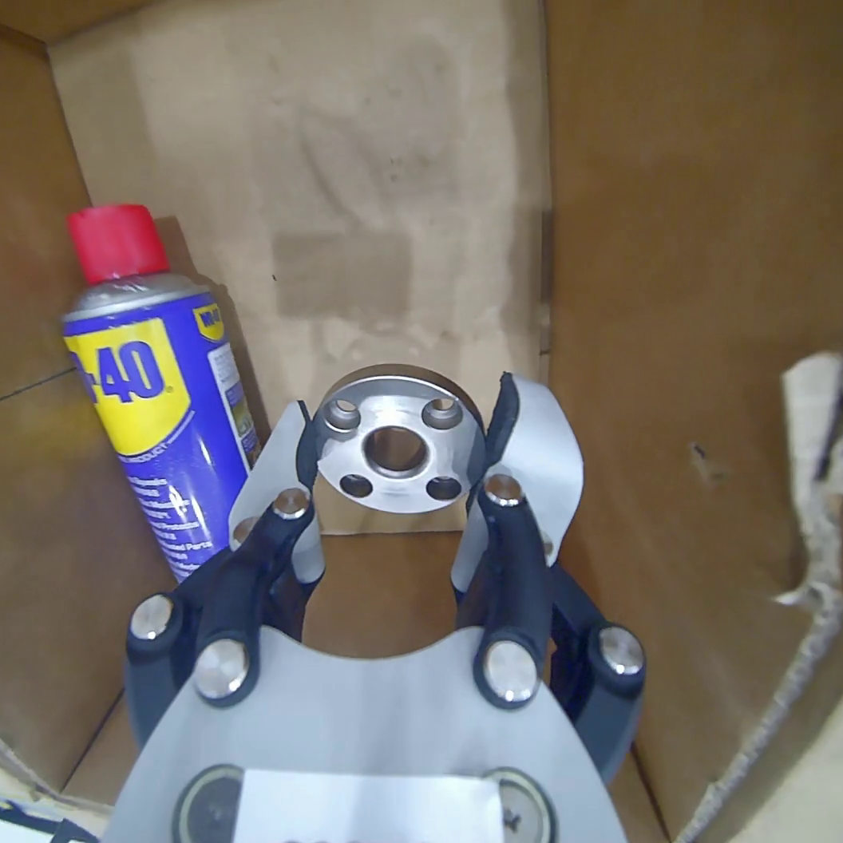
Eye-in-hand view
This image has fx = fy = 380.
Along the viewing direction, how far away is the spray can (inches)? The camera is 5.8 in from the spray can.
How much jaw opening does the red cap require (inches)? 1.2 in
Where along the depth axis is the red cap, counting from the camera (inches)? 5.8 in or so.
